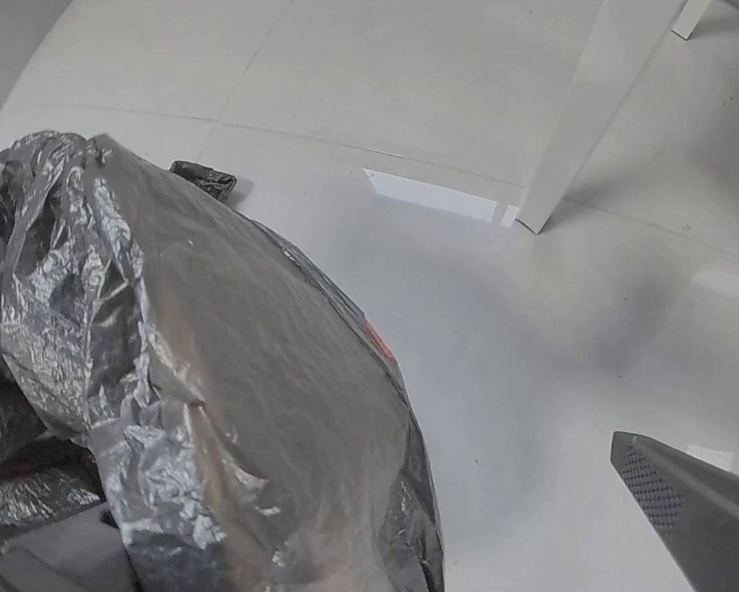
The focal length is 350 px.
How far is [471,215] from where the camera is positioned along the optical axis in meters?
0.31

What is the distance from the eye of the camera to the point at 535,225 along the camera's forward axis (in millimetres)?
279

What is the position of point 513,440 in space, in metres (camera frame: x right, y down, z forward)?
(0.118, 0.126, 0.276)

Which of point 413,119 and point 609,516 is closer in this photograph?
point 609,516

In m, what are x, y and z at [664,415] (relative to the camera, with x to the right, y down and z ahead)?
(0.259, 0.116, 0.245)

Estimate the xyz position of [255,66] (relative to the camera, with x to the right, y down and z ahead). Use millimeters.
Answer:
(-155, -282, 394)

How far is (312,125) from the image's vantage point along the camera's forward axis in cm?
36.0

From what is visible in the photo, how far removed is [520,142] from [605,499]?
13.72 inches

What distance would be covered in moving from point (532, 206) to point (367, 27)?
1.023ft

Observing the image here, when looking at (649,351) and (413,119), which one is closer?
(649,351)

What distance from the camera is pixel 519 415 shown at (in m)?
0.28

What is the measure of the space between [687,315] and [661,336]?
0.122ft

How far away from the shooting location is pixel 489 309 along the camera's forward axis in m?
0.29

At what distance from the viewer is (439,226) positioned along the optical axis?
315 mm

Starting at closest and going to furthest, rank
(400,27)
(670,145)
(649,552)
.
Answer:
(649,552) < (670,145) < (400,27)

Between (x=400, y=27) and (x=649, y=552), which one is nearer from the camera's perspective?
(x=649, y=552)

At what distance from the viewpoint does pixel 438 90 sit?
1.096 ft

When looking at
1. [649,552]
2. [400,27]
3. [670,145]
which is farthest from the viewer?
[400,27]

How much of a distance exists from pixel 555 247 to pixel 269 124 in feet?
1.08

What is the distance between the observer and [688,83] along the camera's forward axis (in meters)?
0.27

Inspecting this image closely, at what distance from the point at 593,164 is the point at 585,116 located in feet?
0.64

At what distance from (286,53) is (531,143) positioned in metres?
0.32

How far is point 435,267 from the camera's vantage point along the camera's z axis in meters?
0.31
